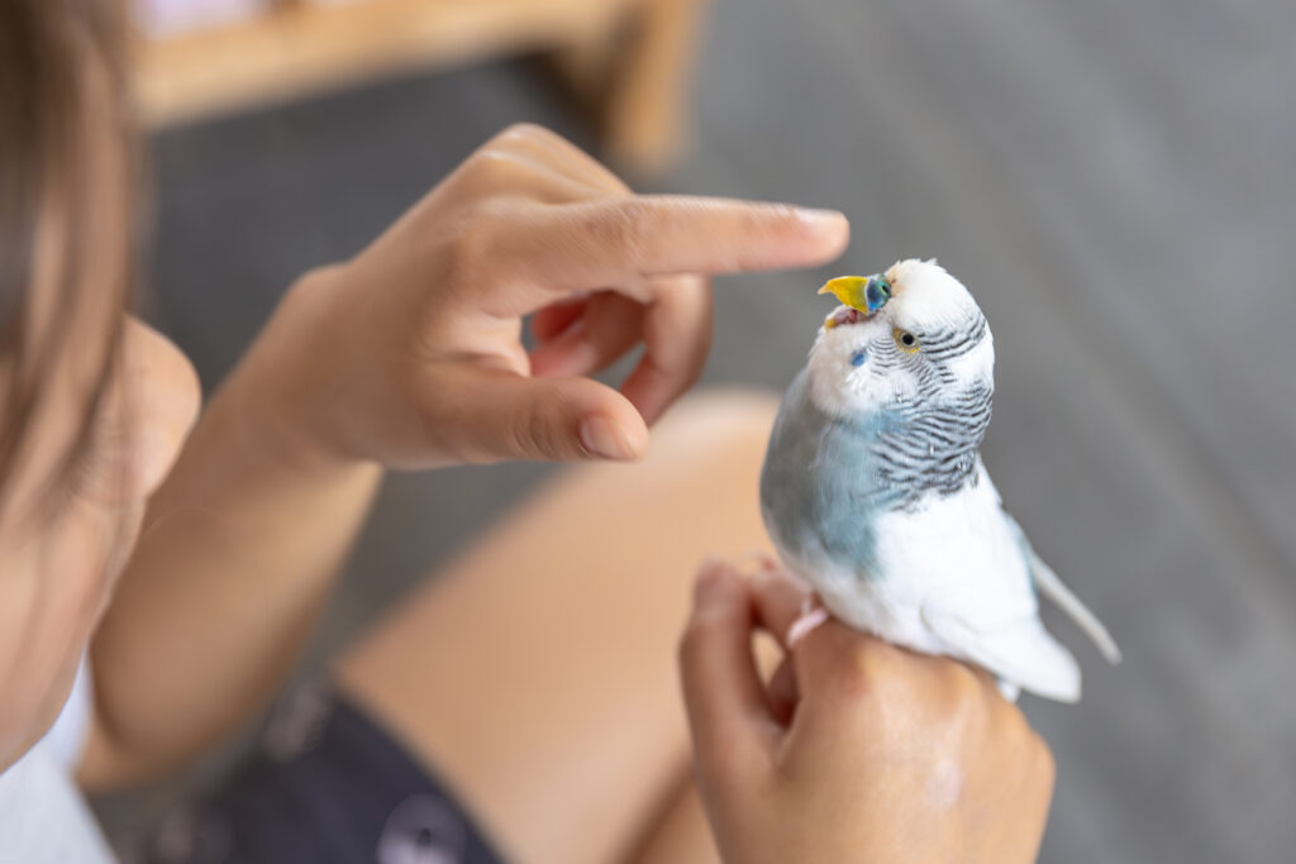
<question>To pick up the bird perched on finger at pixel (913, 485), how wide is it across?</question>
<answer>5.4 centimetres</answer>
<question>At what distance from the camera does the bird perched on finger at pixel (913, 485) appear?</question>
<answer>41.7 centimetres</answer>
